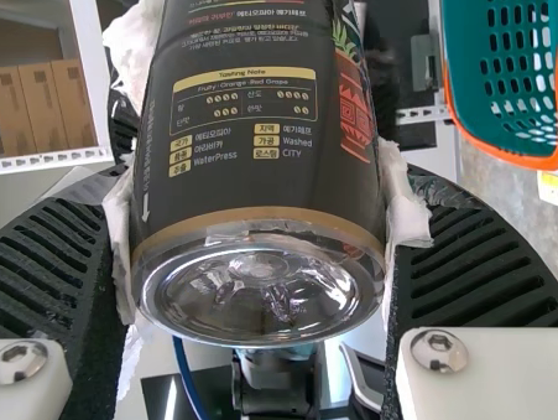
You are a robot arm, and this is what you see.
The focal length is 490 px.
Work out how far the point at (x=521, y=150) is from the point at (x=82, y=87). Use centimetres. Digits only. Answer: 91.1
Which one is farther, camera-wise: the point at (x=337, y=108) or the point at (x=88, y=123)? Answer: point at (x=88, y=123)
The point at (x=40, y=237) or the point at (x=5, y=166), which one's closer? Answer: point at (x=40, y=237)
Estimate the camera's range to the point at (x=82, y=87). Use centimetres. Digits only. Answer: 107.3
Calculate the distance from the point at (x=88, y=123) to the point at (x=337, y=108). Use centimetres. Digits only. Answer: 110.5
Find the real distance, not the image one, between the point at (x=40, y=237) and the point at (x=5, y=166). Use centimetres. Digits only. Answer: 118.2
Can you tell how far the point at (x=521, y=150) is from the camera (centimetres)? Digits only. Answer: 55.0
